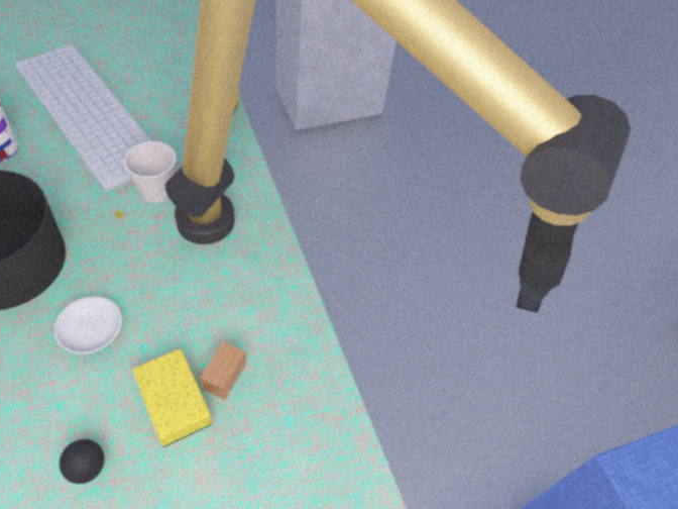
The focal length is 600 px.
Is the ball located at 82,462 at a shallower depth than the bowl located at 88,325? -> Yes
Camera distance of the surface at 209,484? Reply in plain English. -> 795 mm.
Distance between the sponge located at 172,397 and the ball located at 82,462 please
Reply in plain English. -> approx 138 mm
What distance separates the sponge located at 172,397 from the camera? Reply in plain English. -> Roughly 820 mm from the viewpoint.
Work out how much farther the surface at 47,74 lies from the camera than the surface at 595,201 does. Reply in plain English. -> Looks like 672 mm.
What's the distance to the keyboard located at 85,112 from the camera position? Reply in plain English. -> Depth: 1169 mm.
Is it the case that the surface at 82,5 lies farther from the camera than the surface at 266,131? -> No
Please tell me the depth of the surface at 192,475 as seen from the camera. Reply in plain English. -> Depth: 799 mm.
